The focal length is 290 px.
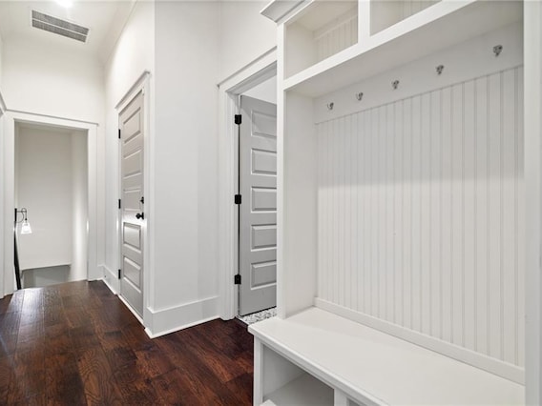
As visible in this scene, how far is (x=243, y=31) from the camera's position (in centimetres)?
232

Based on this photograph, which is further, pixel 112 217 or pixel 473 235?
pixel 112 217

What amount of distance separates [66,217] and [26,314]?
3.05 meters

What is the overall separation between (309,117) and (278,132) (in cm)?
22

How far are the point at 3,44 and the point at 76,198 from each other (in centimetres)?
244

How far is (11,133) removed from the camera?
3.23 meters

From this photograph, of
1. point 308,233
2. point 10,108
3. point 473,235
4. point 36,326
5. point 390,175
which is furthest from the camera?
point 10,108

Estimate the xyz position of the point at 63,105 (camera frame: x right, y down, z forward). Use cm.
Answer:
(-264, -124, 358)

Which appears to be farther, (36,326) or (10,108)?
(10,108)

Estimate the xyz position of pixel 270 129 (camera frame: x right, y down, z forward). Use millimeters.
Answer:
(-9, -717, 2820)

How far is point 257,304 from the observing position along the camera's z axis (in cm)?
274

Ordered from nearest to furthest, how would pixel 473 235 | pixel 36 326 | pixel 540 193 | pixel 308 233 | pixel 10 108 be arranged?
pixel 540 193, pixel 473 235, pixel 308 233, pixel 36 326, pixel 10 108

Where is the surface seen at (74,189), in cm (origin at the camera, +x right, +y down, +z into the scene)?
(-347, -25, 500)

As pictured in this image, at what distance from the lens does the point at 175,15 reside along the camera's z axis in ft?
7.76

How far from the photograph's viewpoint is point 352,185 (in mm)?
1466

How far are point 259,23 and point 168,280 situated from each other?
211 cm

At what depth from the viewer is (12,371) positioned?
1.75 metres

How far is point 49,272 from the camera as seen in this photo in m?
5.36

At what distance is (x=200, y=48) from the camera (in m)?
2.52

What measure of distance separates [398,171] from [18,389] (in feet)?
7.64

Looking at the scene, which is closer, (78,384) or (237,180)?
(78,384)

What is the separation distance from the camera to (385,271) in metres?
1.35

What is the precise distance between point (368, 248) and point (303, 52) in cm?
107
